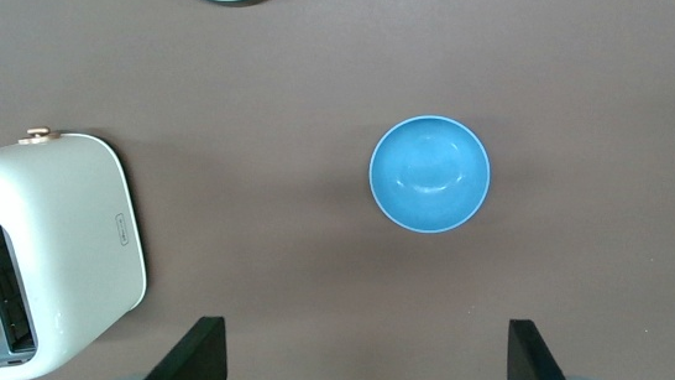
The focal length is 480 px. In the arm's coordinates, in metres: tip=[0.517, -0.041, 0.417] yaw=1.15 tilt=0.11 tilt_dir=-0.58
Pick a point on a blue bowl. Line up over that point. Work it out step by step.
Blue bowl: at (429, 175)
Where the gripper would land: (396, 135)
Error right in the image ≈ 0.038 m
Error up in the image ≈ -0.051 m
Image right, in the arm's axes = (cos(yaw), sin(yaw)) = (cos(1.15), sin(1.15)) = (0.408, 0.913)
Image up, in the arm's axes = (-sin(yaw), cos(yaw)) = (-0.913, 0.408)
Move = error right * image right + error up * image up = 0.038 * (0.408, 0.913) + (-0.051) * (-0.913, 0.408) = (0.062, 0.014) m
Goal = tip + move = (0.517, -0.041) + (0.062, 0.014) = (0.579, -0.027) m
Distance to move = sqrt(0.062^2 + 0.014^2) = 0.064 m
Lined up to begin with (within 0.02 m)? 0.064 >= 0.02, so no
